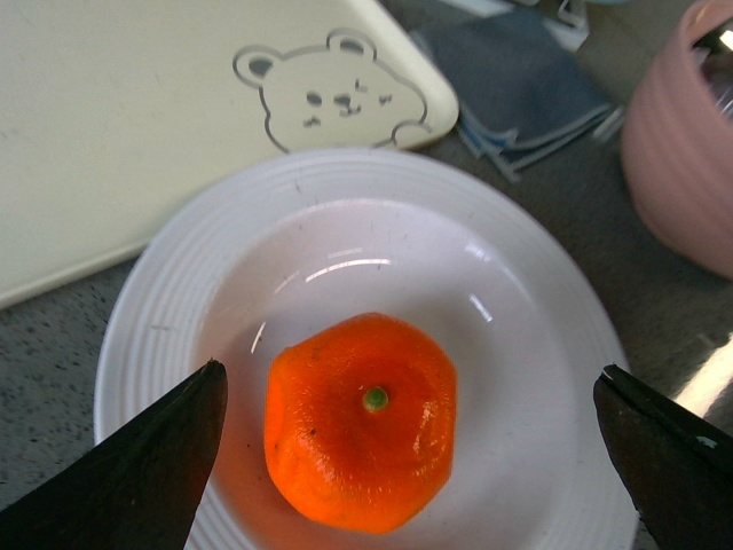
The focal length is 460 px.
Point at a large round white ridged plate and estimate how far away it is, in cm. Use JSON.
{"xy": [150, 332], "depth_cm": 15.8}
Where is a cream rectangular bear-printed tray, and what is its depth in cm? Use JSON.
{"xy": [139, 115], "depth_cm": 23.7}
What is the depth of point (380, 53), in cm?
31.2
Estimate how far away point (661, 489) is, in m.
0.081
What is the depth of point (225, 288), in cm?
17.9
